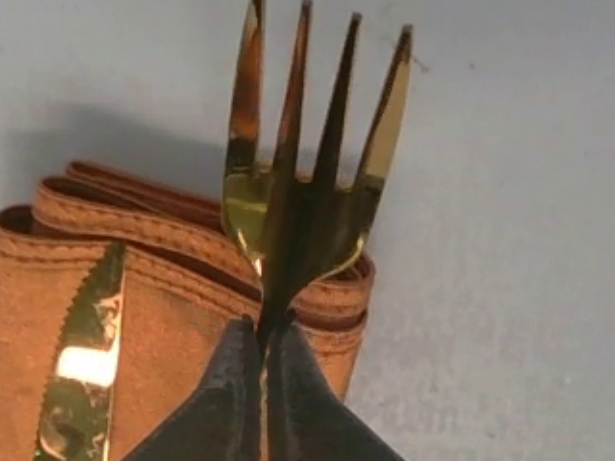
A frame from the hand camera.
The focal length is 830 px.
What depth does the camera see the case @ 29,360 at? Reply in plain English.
Looks like 7.3 inches.
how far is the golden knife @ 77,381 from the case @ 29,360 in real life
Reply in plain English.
Best guess: 0.5 inches.
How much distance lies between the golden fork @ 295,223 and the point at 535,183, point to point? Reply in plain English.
Straight line: 2.4 inches.
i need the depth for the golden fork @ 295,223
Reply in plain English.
I'd say 5.6 inches.
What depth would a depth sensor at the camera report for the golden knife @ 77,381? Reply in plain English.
7.4 inches, roughly.
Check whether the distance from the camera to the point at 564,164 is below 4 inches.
no
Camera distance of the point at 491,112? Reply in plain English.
Looks like 6.7 inches.
